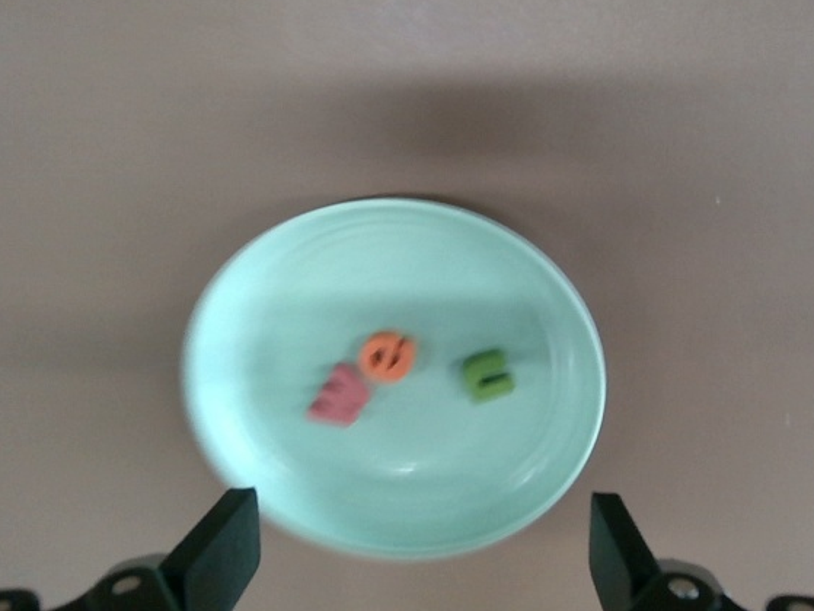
### if the hand moves 10 inches straight ahead, does it still fall short of the blue plate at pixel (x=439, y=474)
No.

### Does the extended centerline of the gripper come within 1.4 inches of the blue plate?
No.

